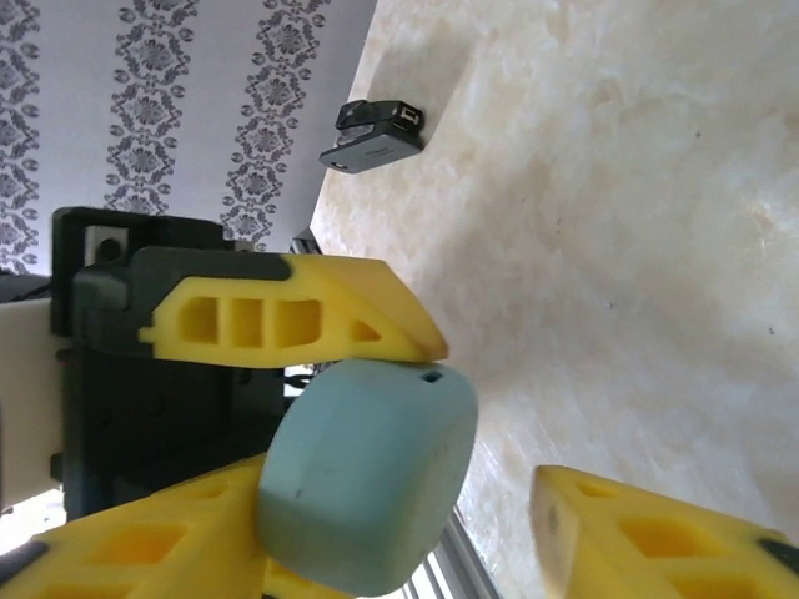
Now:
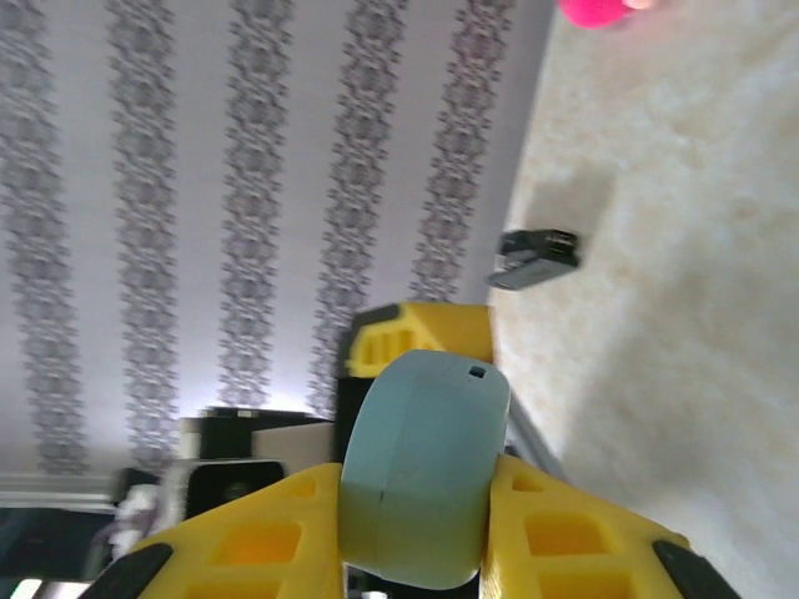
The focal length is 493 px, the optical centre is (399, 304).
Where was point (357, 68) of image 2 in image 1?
out of view
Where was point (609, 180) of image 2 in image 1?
[467, 48]
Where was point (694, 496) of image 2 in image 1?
[510, 398]
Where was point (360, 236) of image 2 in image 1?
[166, 82]
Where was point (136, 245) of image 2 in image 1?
out of view
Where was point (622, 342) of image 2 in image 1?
[458, 236]
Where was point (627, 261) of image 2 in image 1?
[474, 145]
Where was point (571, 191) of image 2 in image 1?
[423, 59]
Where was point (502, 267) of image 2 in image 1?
[339, 143]
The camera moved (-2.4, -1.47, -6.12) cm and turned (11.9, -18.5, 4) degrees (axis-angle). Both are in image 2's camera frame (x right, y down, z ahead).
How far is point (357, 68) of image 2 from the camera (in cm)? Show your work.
Match in image 1: out of view, so can't triangulate
Estimated depth ≈ 61.4 cm
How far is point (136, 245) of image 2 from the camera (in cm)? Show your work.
Match in image 1: out of view, so can't triangulate
Estimated depth ≈ 65.6 cm
